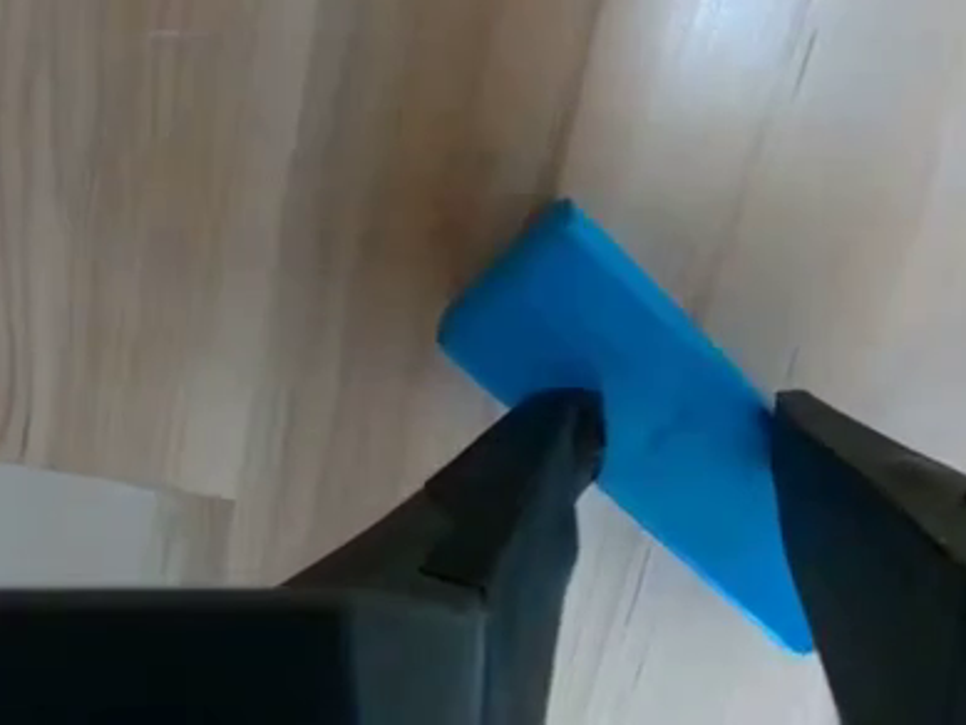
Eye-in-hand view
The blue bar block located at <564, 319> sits 26 millimeters from the gripper's fingertips.
